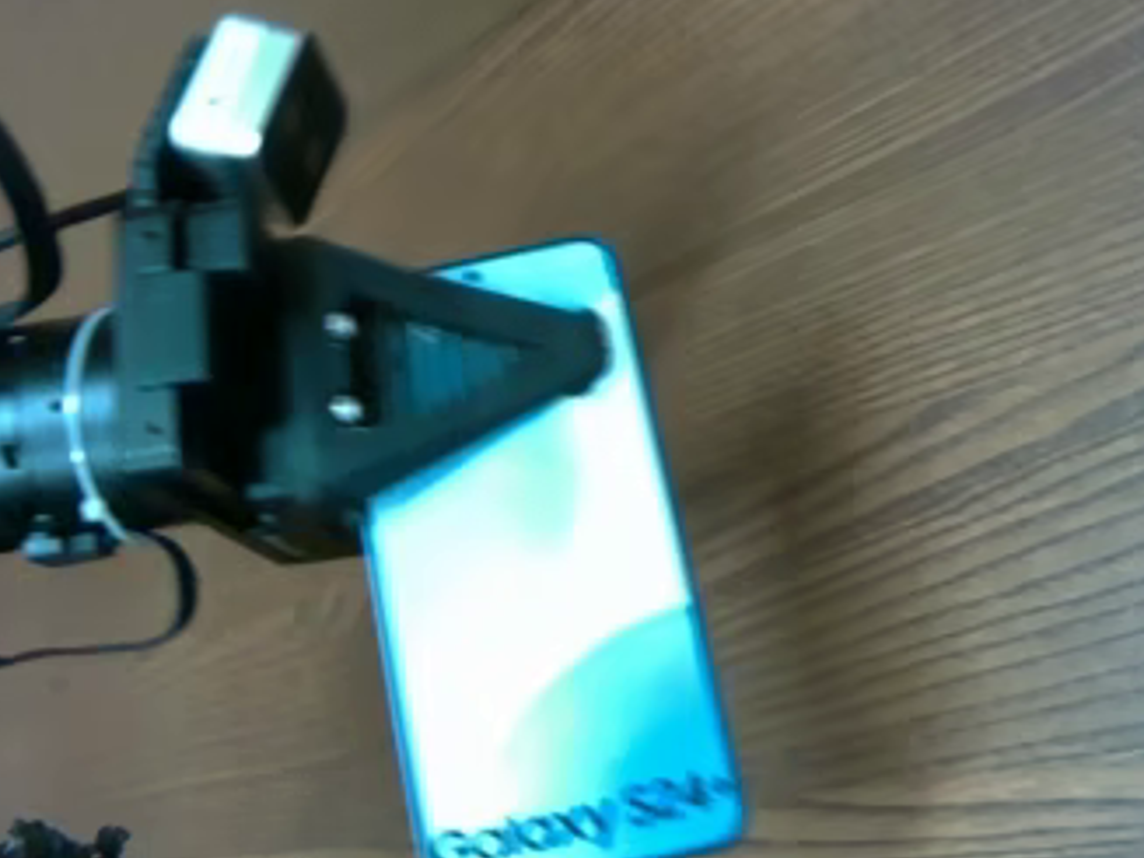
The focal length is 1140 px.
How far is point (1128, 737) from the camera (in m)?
0.33
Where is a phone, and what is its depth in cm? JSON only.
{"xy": [558, 712], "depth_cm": 25.8}
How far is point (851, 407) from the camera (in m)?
0.40
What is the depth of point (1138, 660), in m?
0.33
